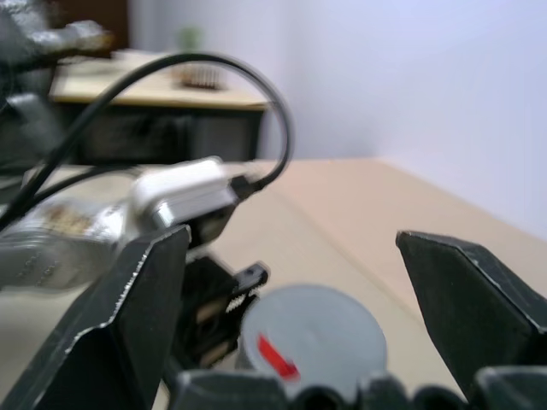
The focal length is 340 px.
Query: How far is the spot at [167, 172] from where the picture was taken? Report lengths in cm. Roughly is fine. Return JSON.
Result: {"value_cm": 16}
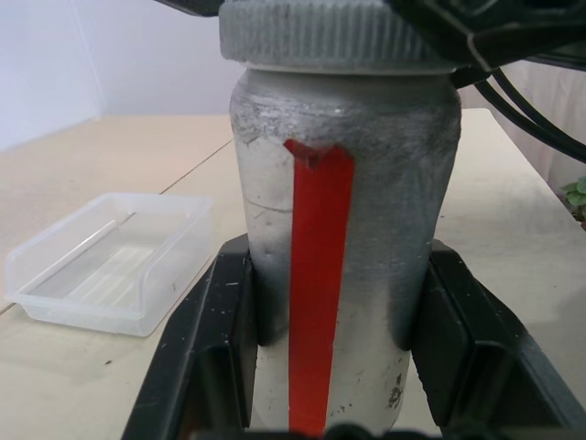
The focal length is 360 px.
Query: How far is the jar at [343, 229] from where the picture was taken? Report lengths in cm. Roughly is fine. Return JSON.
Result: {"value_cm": 6}
